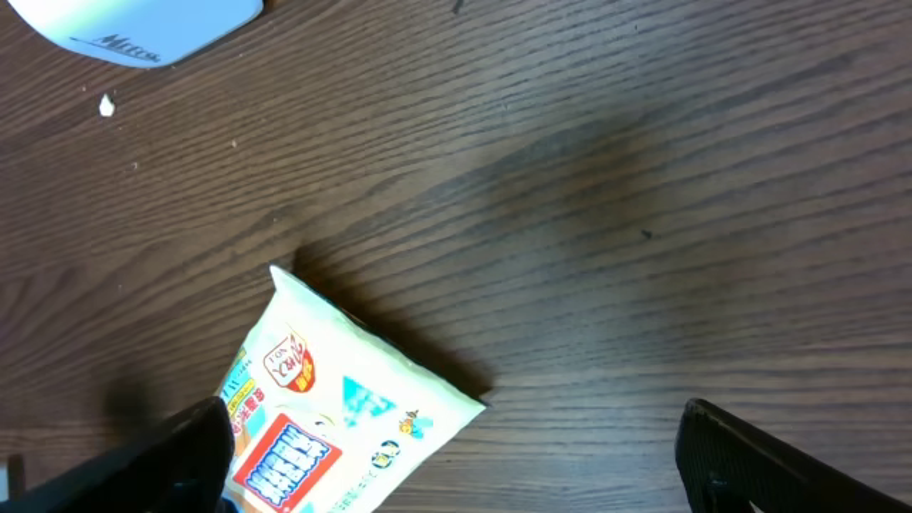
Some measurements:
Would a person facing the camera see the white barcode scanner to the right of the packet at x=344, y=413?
Yes.

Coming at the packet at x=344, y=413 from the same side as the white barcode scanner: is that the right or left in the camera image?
Left.

